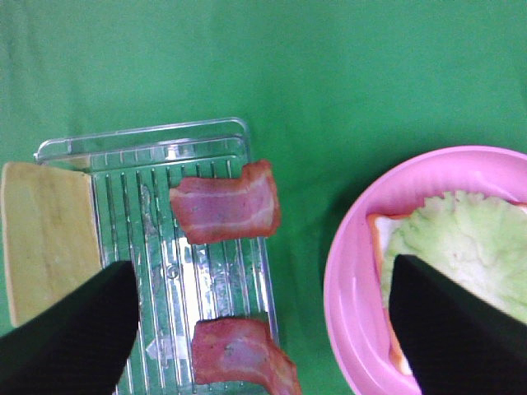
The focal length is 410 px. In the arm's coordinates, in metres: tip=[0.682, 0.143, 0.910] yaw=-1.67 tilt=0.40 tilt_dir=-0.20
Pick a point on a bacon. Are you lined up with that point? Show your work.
Bacon: at (215, 210)
Where the gripper would land: (246, 234)
Gap right in the picture ≈ -0.022 m
Gap up in the picture ≈ 0.014 m
Picture right, in the arm's axes = (cos(yaw), sin(yaw)) = (cos(-1.67), sin(-1.67)) = (-0.099, -0.995)
Picture up, in the arm's axes = (-sin(yaw), cos(yaw)) = (0.995, -0.099)
Move = gap right × picture right + gap up × picture up = -0.022 × (-0.099, -0.995) + 0.014 × (0.995, -0.099) = (0.016, 0.021) m
Goal = tip + move = (0.682, 0.143) + (0.016, 0.021) = (0.698, 0.164) m
Distance to move = √(0.016² + 0.021²) = 0.026 m
Lined up (within 0.02 m)? 0.026 ≥ 0.02, so no
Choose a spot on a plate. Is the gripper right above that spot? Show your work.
Plate: at (491, 170)
Where the gripper would land: (246, 234)
Gap right in the picture ≈ 0.175 m
Gap up in the picture ≈ 0.047 m
Picture right, in the arm's axes = (cos(yaw), sin(yaw)) = (cos(-1.67), sin(-1.67)) = (-0.099, -0.995)
Picture up, in the arm's axes = (-sin(yaw), cos(yaw)) = (0.995, -0.099)
Move = gap right × picture right + gap up × picture up = 0.175 × (-0.099, -0.995) + 0.047 × (0.995, -0.099) = (0.029, -0.179) m
Goal = tip + move = (0.682, 0.143) + (0.029, -0.179) = (0.711, -0.036) m
Distance to move = √(0.029² + (-0.179)²) = 0.181 m
Lined up (within 0.02 m)? 0.181 ≥ 0.02, so no
